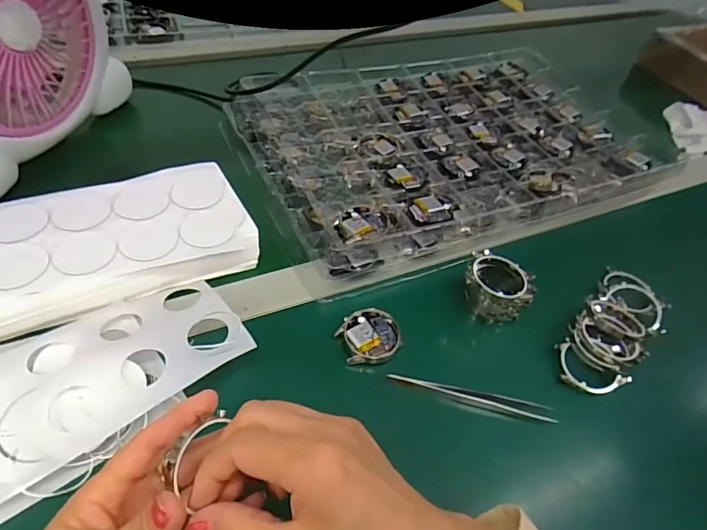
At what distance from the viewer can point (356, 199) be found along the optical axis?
0.458 meters

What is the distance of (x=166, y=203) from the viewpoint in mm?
399

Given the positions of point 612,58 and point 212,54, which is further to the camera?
point 612,58

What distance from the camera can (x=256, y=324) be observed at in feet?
1.268

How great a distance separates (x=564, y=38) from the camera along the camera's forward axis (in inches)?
44.46

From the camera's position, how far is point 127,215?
0.385m

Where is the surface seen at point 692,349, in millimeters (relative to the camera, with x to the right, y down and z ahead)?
(344, 85, 471)

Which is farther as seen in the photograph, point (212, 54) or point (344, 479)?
point (212, 54)

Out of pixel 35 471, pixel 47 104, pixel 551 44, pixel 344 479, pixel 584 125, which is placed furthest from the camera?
pixel 551 44

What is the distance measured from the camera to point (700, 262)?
1.512ft

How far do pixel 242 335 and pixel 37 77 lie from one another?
32.8 centimetres

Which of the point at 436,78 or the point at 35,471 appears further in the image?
the point at 436,78

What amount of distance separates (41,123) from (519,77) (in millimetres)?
582

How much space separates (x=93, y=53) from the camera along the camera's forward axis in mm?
485

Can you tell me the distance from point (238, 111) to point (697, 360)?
0.557 m

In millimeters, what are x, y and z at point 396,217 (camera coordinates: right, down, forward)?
(41, -46, 449)

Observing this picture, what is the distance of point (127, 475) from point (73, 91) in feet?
1.367

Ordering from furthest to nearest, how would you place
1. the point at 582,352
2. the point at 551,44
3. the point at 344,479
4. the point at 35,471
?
the point at 551,44
the point at 582,352
the point at 35,471
the point at 344,479

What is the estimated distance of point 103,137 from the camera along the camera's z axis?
0.558 metres

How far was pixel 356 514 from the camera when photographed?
19.5 cm

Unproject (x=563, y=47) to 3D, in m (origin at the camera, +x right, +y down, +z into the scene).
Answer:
(0.514, -0.533, 1.139)

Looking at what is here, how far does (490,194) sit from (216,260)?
0.939 ft

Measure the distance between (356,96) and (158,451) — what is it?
47.9cm
